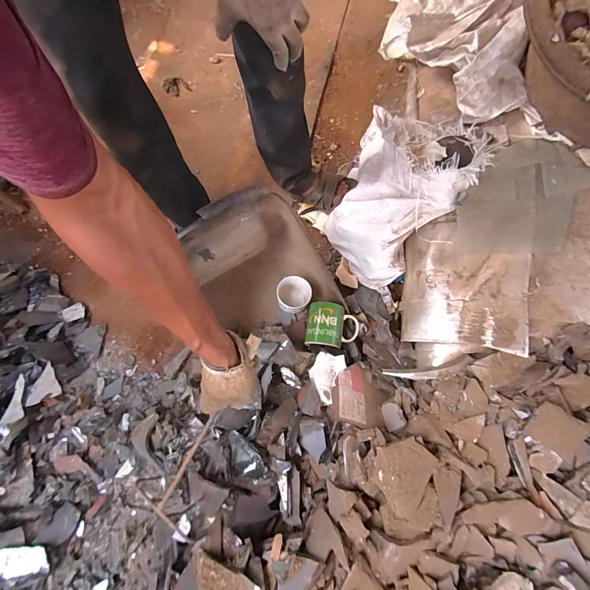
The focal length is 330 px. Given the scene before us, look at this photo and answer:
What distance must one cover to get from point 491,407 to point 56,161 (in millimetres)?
697

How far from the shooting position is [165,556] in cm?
57.2

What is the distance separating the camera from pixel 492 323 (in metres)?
0.613

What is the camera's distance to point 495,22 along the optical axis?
72.2 centimetres

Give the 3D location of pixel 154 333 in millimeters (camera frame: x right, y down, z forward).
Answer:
(-350, 97, 811)

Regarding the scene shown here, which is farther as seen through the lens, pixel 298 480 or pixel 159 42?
pixel 159 42

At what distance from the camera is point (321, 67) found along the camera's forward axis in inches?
43.18

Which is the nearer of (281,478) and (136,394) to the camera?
(281,478)

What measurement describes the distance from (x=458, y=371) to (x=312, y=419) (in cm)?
30.2

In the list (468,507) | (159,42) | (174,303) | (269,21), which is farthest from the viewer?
(159,42)

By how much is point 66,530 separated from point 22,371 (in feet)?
1.103

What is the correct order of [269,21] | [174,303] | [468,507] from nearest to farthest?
[174,303], [269,21], [468,507]

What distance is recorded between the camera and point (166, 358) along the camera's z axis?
0.788m

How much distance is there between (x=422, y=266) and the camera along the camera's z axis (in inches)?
28.48

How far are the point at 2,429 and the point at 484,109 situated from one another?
1.230 metres

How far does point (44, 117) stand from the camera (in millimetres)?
220

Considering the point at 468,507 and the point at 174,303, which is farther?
the point at 468,507

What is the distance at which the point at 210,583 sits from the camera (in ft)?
1.590

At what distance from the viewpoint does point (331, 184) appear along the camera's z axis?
0.854 meters

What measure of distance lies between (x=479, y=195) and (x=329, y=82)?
2.190 ft

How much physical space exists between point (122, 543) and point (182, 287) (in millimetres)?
556

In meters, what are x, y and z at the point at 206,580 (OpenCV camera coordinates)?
(-0.132, 0.427, 0.488)

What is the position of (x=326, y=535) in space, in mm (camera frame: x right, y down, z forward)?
(49, 372, 503)
